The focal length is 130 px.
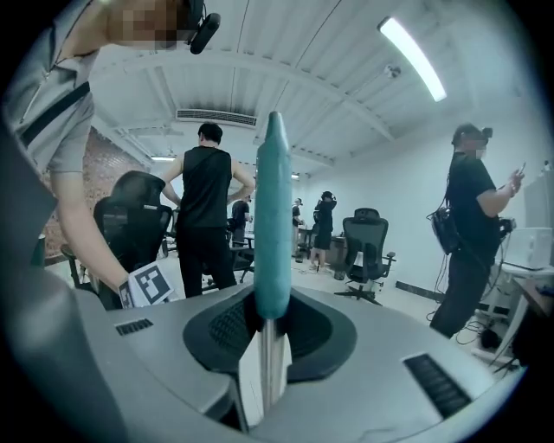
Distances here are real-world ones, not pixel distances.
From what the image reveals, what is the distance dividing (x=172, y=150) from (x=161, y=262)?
2.736 meters

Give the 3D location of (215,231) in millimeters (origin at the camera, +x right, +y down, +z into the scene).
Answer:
(-364, 72, 800)

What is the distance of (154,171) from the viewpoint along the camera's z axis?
329.7cm

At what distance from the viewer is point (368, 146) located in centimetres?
232.5

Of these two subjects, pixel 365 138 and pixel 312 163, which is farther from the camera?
pixel 312 163

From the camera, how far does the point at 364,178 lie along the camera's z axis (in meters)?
2.450

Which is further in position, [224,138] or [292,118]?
[224,138]

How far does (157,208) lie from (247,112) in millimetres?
2320

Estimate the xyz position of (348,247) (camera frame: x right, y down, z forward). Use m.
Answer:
(0.904, 0.321, 1.419)

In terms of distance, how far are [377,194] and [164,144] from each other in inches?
206.92

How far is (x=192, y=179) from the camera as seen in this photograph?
729 mm

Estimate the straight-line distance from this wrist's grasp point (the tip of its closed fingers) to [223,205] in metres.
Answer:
0.806

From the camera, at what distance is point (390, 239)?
1855mm

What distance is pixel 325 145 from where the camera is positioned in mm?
2741

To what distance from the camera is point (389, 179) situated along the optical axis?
190.9cm

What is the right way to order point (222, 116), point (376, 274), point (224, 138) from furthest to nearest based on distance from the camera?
point (224, 138) > point (222, 116) > point (376, 274)

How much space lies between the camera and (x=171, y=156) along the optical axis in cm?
305.3

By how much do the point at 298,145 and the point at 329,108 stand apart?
4.195ft

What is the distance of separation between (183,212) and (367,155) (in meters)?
3.429

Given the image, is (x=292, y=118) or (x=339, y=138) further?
(x=339, y=138)

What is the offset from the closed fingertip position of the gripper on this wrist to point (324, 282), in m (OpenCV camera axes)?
(0.887, 1.014, 1.921)

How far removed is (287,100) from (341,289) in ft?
10.106

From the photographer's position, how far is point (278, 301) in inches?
3.07

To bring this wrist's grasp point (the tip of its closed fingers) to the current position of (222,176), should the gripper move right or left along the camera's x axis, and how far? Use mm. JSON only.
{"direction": "left", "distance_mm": 318}

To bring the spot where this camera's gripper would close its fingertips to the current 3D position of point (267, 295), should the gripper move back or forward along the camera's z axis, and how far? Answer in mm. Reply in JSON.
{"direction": "back", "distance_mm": 30}

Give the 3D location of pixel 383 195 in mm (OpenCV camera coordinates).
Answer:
(2119, -482, 2053)

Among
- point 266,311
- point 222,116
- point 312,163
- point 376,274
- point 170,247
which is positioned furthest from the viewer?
point 312,163
